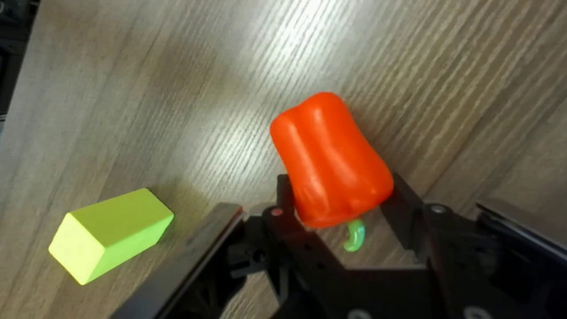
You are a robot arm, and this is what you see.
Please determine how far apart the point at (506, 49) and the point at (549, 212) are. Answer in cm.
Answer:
8.2
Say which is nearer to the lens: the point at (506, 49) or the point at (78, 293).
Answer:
point at (506, 49)
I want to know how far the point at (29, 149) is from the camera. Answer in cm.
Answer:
25.5
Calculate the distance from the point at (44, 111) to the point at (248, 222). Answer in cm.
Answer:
21.4
